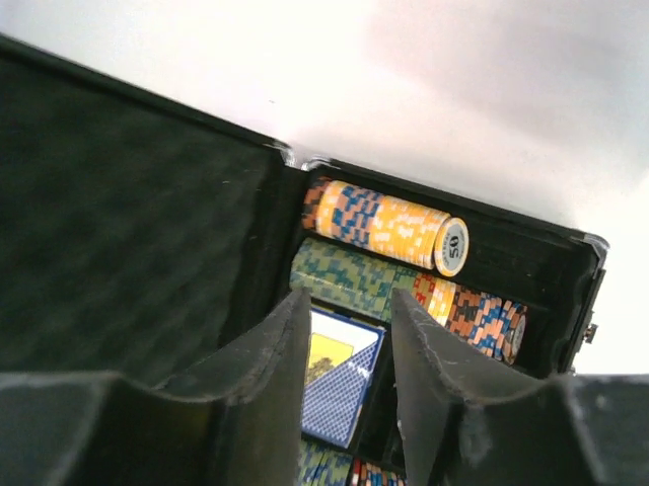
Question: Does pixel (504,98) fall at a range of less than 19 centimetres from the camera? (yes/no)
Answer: no

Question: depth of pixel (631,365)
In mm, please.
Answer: The camera is 288 millimetres from pixel (631,365).

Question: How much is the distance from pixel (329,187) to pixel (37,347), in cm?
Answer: It comes to 18.4 centimetres.

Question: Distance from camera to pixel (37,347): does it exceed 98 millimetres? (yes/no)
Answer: yes

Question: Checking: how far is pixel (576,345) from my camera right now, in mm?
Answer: 260 millimetres, roughly.

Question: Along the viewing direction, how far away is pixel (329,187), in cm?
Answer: 29.0 centimetres or so.

